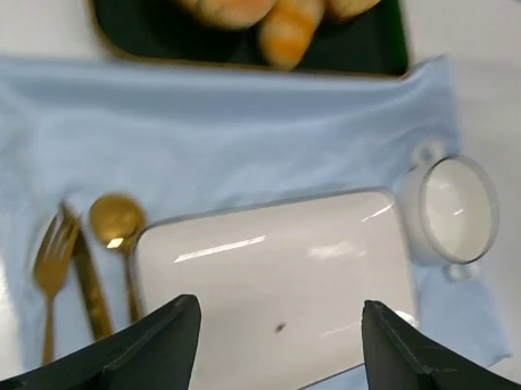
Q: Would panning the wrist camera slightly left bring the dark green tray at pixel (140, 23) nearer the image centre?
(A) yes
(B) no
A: A
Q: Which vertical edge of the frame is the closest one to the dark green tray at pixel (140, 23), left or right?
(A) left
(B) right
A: A
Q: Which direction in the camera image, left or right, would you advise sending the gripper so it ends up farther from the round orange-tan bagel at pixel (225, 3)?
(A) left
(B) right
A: B
